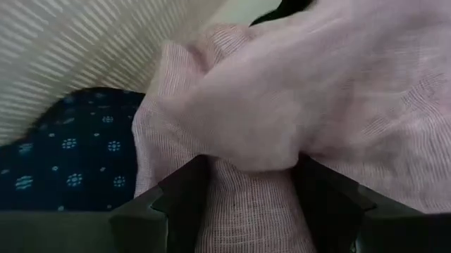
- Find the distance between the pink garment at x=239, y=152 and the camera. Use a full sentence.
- The camera's distance to the pink garment at x=239, y=152 comes out to 3.8 inches.
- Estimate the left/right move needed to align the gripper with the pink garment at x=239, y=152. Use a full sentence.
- To line the gripper up with the pink garment at x=239, y=152, it needs to move 0.2 inches to the left.
